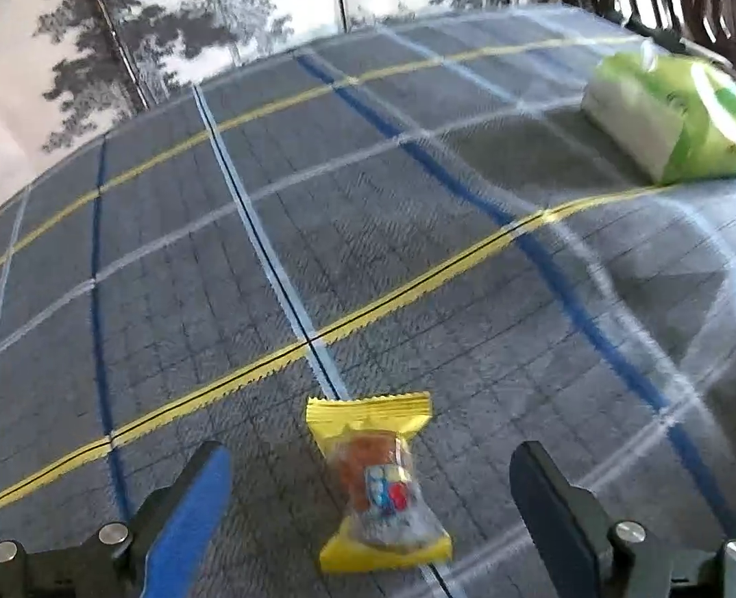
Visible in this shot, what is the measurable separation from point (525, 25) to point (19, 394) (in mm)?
587

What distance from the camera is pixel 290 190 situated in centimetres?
23.9

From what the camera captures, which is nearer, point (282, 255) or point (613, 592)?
point (613, 592)

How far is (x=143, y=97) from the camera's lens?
703 mm

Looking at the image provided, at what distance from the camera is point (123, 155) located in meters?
0.312

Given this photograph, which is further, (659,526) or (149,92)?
(149,92)

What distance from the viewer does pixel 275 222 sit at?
0.732ft

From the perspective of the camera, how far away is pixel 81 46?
55.4cm

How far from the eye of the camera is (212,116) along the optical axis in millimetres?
320

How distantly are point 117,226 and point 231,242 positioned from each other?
102mm

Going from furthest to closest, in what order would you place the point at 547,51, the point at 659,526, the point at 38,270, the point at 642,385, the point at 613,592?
1. the point at 547,51
2. the point at 38,270
3. the point at 642,385
4. the point at 659,526
5. the point at 613,592

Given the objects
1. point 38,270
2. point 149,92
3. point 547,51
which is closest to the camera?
point 38,270

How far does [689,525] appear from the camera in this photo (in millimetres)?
108

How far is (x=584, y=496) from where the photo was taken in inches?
3.01

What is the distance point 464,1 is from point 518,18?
2.187 ft

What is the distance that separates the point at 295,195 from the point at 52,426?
185mm

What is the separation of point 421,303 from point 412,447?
0.062 metres

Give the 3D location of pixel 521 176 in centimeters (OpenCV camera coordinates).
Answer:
(8.8, -7.2, 22.6)

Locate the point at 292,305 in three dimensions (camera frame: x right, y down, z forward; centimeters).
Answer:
(-3.4, 0.3, 18.8)

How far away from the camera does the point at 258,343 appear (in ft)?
0.588

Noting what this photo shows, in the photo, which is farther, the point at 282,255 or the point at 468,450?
the point at 282,255

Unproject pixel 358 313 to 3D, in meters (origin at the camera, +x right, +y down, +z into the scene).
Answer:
(-0.004, 0.006, 0.181)

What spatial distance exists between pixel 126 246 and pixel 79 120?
27.47 inches
